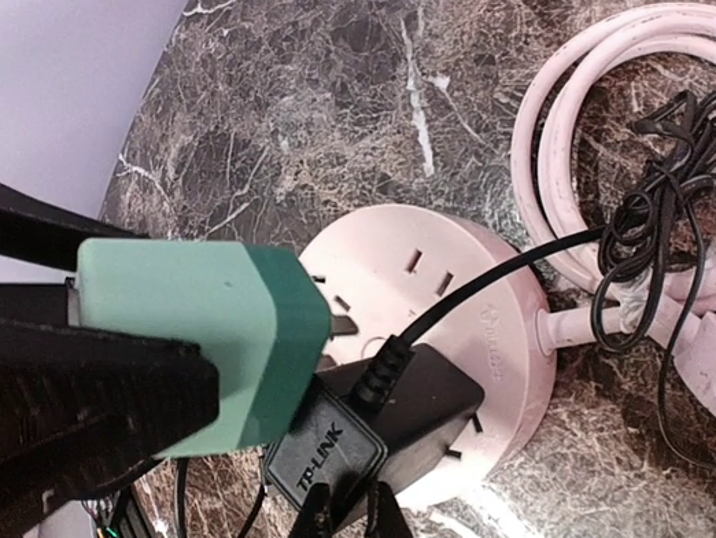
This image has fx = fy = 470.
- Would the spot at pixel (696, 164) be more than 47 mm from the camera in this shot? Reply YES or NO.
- YES
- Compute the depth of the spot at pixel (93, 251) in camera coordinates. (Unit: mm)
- 72 mm
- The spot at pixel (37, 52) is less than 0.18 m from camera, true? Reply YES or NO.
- NO
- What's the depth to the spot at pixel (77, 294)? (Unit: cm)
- 6.8 cm
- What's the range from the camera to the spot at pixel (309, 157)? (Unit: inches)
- 9.2 in
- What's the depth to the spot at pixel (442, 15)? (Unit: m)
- 0.189 m
